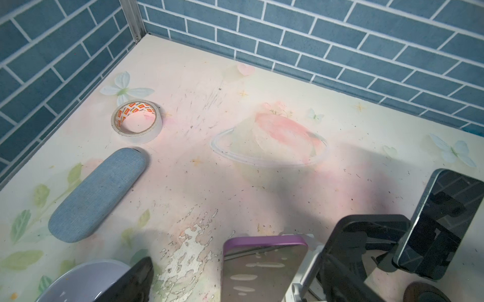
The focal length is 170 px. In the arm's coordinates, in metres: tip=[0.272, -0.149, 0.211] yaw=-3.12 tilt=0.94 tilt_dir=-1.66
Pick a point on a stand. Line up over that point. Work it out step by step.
Stand: pixel (301, 284)
Where the gripper would land: (225, 261)
Gap right in the picture ≈ 0.112 m
Gap up in the picture ≈ -0.028 m
Picture right, in the arm's axes = (cos(yaw), sin(yaw)) = (cos(-3.12), sin(-3.12)) = (-1.000, -0.022)
Picture up, in the arm's axes = (-sin(yaw), cos(yaw)) = (0.022, -1.000)
Move = gap right * picture right + gap up * picture up = 0.112 * (-1.000, -0.022) + (-0.028) * (0.022, -1.000) = (-0.113, 0.026) m
New position = tip + move = (0.272, -0.149) + (-0.113, 0.026) = (0.159, -0.123) m
Distance to move = sqrt((-0.113)^2 + 0.026^2) = 0.116 m
Lined up before the move (within 0.02 m)? 0.116 >= 0.02, so no
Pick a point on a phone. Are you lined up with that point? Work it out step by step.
Phone: pixel (264, 272)
Where the gripper would land: (225, 261)
Gap right in the picture ≈ 0.038 m
Gap up in the picture ≈ -0.010 m
Picture right, in the arm's axes = (cos(yaw), sin(yaw)) = (cos(-3.12), sin(-3.12)) = (-1.000, -0.022)
Picture up, in the arm's axes = (-sin(yaw), cos(yaw)) = (0.022, -1.000)
Move = gap right * picture right + gap up * picture up = 0.038 * (-1.000, -0.022) + (-0.010) * (0.022, -1.000) = (-0.038, 0.009) m
New position = tip + move = (0.272, -0.149) + (-0.038, 0.009) = (0.234, -0.140) m
Distance to move = sqrt((-0.038)^2 + 0.009^2) = 0.039 m
Lined up (within 0.02 m)? 0.039 >= 0.02, so no
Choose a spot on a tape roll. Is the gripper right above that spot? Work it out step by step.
Tape roll: pixel (137, 121)
Where the gripper would land: (225, 261)
Gap right in the picture ≈ -0.182 m
Gap up in the picture ≈ 0.256 m
Picture right, in the arm's axes = (cos(yaw), sin(yaw)) = (cos(-3.12), sin(-3.12)) = (-1.000, -0.022)
Picture up, in the arm's axes = (-sin(yaw), cos(yaw)) = (0.022, -1.000)
Move = gap right * picture right + gap up * picture up = -0.182 * (-1.000, -0.022) + 0.256 * (0.022, -1.000) = (0.188, -0.252) m
New position = tip + move = (0.272, -0.149) + (0.188, -0.252) = (0.460, -0.401) m
Distance to move = sqrt(0.188^2 + (-0.252)^2) = 0.314 m
Lined up (within 0.02 m)? 0.314 >= 0.02, so no
